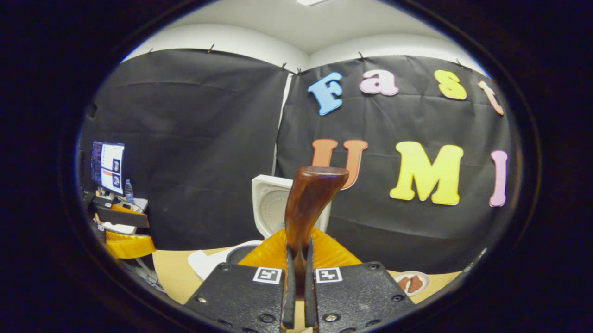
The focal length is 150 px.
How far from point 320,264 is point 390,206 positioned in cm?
63.4

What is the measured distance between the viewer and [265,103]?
36.93 inches

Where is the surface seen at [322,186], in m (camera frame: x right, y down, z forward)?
(0.013, 0.009, 0.075)

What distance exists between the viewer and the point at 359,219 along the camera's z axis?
62.2 centimetres

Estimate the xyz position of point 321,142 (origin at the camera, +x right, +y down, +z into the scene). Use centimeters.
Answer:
(14.2, -17.3, 80.7)

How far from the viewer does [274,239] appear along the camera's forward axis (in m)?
0.105

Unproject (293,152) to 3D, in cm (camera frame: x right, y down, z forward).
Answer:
(-1.6, -12.0, 90.9)

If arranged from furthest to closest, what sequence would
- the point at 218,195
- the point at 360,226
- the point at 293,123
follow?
the point at 293,123, the point at 218,195, the point at 360,226

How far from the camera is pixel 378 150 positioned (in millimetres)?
617

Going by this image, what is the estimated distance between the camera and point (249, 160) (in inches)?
35.55

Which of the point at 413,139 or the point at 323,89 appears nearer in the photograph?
the point at 413,139

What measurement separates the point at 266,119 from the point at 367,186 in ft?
2.583

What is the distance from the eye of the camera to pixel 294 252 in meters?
0.093

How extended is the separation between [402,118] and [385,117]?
0.093 m

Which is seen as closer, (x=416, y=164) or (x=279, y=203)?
(x=279, y=203)

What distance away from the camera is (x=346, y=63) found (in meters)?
0.717

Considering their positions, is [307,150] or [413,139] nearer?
[413,139]

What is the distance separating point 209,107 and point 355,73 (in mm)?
950

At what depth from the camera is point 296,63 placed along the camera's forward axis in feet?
3.303

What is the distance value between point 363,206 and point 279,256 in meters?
0.646

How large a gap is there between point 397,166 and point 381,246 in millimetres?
422

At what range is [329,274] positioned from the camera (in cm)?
5.4

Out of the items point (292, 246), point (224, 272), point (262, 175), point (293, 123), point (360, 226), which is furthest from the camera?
point (293, 123)
